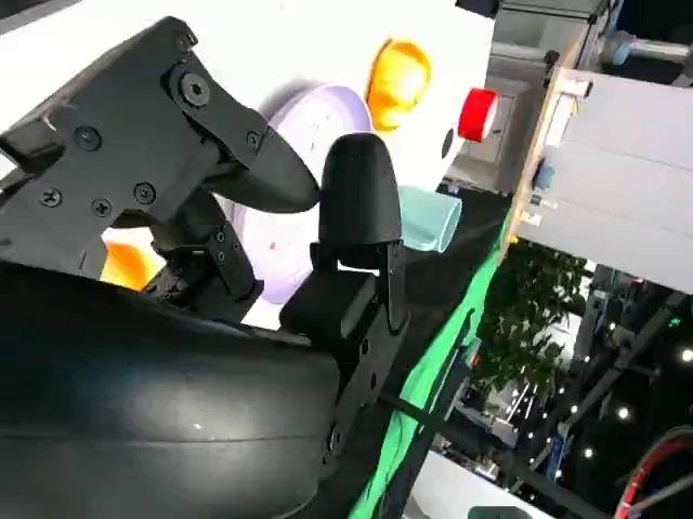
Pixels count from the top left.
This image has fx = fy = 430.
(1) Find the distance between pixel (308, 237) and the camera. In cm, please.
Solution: Approximately 41.0 cm
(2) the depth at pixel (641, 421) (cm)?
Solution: Approximately 418.7 cm
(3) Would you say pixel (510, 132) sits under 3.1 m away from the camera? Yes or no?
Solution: Yes
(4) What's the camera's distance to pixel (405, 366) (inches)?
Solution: Approximately 32.2 in
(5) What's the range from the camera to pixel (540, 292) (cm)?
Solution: Approximately 367.2 cm
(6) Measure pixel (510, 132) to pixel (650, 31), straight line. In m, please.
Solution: Approximately 1.147 m
